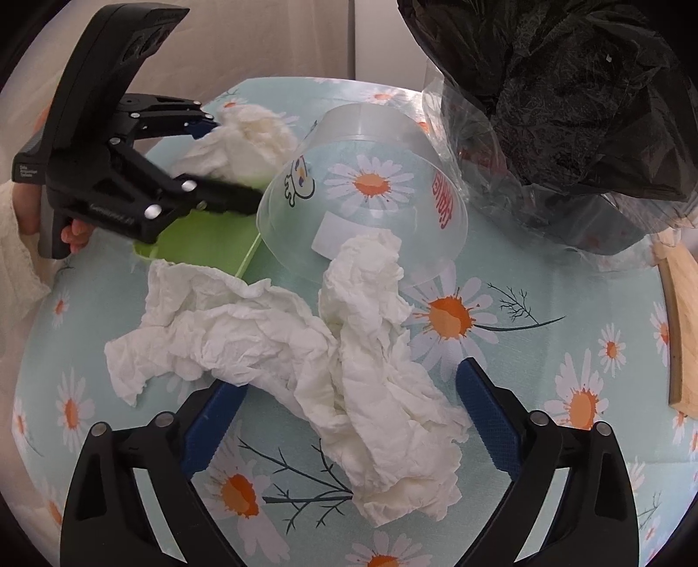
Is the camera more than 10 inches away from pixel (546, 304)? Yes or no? No.
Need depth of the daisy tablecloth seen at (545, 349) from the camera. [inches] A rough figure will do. About 4 inches.
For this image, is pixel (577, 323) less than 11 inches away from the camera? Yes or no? Yes.
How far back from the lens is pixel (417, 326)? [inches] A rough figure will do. About 5 inches.
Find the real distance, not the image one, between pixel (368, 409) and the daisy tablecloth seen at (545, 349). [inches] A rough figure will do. About 4 inches.
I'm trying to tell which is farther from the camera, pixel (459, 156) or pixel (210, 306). Pixel (459, 156).
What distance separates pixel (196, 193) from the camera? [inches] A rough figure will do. About 5 inches.
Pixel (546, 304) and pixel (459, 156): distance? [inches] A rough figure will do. About 4 inches.
